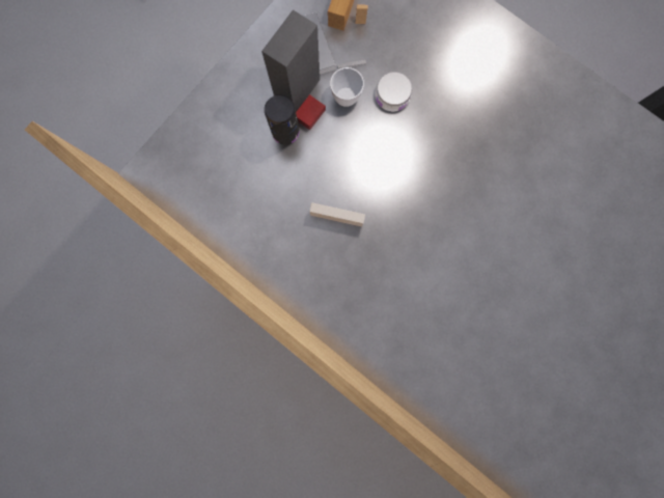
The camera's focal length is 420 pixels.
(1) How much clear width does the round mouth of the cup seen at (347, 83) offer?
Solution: 7.2 centimetres
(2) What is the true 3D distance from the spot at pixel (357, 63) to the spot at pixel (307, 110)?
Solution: 17.5 centimetres
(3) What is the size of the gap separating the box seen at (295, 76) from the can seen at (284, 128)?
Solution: 1.7 centimetres
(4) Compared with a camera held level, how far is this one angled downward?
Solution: 83°
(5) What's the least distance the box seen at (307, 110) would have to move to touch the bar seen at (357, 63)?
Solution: 10.2 centimetres
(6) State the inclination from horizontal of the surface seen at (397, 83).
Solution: 0°
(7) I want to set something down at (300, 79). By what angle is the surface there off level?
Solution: 90°
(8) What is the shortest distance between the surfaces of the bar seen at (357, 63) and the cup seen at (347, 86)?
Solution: 4.4 centimetres
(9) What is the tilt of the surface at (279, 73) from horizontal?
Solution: 90°
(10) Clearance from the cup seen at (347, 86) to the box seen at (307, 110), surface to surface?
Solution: 2.6 centimetres
